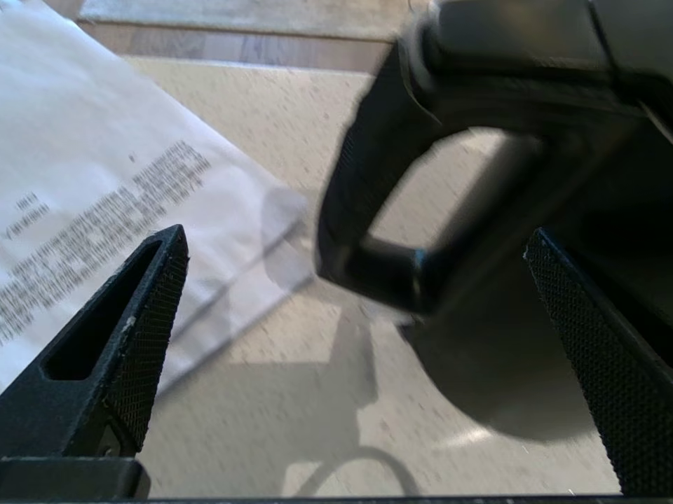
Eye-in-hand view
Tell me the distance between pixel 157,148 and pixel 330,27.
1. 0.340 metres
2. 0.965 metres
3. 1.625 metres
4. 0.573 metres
3
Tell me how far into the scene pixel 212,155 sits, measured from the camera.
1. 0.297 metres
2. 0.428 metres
1
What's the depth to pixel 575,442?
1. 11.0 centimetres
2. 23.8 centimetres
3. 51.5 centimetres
2
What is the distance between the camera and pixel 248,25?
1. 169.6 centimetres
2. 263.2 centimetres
1
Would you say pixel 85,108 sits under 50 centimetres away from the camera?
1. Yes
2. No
1
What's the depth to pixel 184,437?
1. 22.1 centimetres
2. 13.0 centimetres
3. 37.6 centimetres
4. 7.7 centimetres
1
